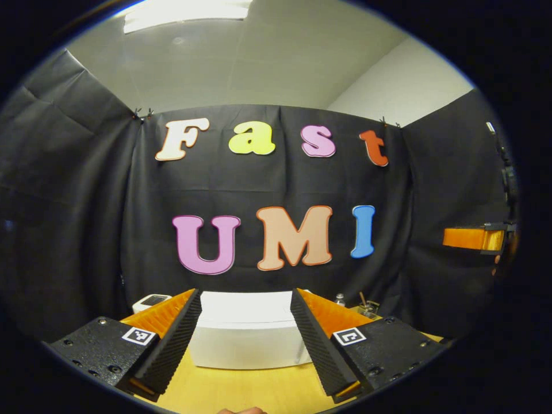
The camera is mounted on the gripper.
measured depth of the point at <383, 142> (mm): 955
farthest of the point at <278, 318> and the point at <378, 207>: point at <378, 207>
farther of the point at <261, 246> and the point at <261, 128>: point at <261, 128>
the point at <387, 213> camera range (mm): 846
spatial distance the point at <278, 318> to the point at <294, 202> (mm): 533
